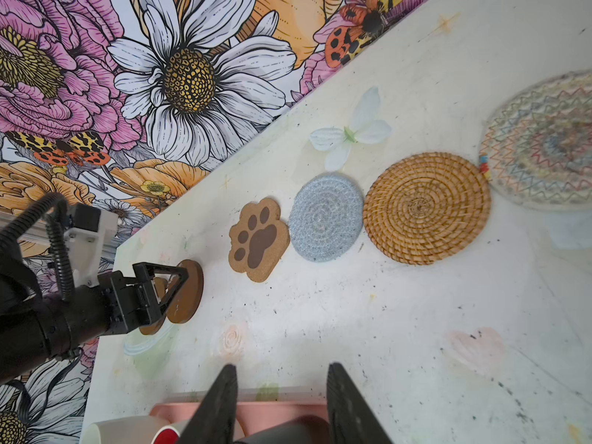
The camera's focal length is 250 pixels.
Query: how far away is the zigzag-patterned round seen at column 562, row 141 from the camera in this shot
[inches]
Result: 8.1 in
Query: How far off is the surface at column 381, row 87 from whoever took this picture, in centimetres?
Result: 33.0 cm
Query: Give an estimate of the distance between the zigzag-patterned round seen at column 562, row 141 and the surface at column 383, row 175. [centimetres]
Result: 13.2 cm
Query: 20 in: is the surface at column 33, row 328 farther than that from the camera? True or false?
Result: false
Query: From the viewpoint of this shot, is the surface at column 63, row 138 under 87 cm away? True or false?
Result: true
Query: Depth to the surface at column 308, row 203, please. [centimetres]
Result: 33.4 cm
